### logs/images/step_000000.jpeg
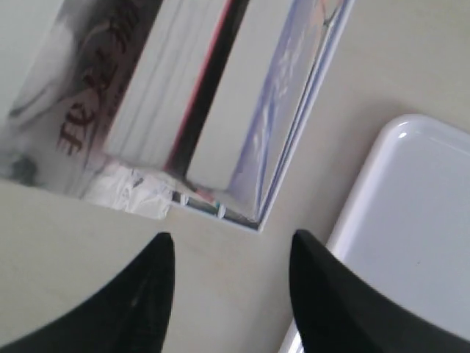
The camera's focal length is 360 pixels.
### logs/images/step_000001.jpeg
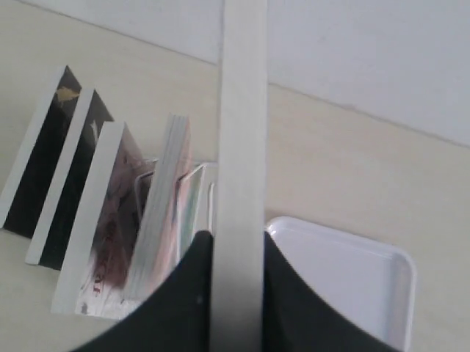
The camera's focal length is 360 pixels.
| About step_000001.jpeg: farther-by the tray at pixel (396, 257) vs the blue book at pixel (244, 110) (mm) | 357 |
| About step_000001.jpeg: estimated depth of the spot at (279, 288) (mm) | 82 |
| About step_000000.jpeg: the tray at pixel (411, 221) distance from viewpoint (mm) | 280 |
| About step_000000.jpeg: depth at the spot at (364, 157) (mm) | 295 |
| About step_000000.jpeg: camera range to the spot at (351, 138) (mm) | 299 |
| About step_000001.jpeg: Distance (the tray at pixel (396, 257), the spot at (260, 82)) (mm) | 427 |
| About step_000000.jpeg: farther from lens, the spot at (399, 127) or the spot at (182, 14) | spot at (399, 127) |
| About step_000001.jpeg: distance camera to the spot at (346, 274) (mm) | 441 |
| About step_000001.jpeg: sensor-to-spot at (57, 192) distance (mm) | 270 |
